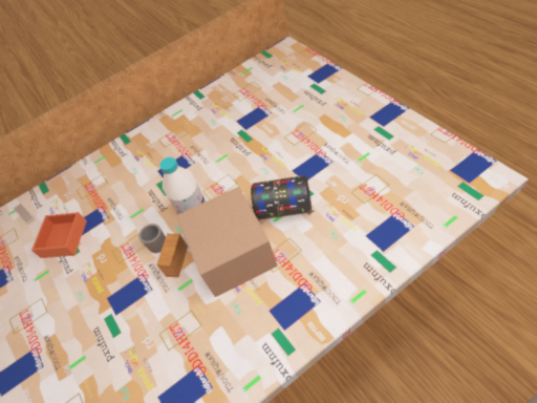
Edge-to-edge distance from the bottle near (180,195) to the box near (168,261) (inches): 1.5
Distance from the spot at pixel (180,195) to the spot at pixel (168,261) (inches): 4.8
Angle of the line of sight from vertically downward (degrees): 39
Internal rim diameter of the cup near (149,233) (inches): 1.4
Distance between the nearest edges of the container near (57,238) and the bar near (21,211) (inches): 2.2
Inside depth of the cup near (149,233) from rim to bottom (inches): 1.5
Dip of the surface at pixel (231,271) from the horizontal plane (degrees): 90
